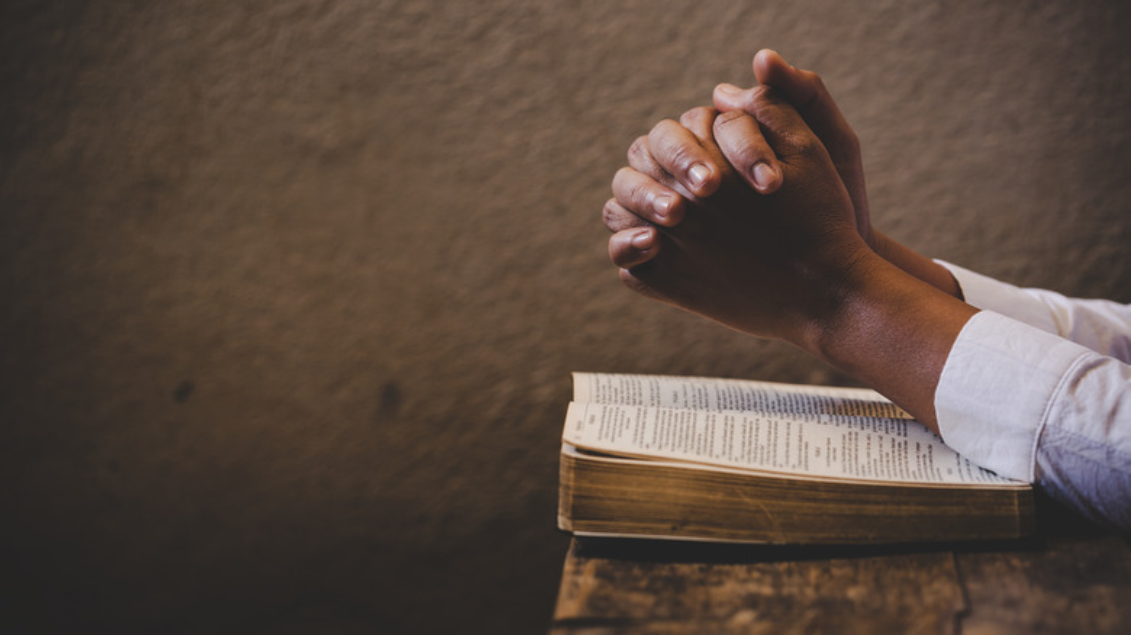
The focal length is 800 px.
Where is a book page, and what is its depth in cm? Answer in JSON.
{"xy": [776, 441], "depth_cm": 34.7}
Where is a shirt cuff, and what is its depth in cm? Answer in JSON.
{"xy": [1001, 392], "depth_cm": 33.7}
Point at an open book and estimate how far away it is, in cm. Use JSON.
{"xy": [767, 469], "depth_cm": 32.7}
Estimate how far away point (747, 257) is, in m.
0.402
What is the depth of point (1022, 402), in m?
0.334
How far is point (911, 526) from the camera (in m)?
0.324
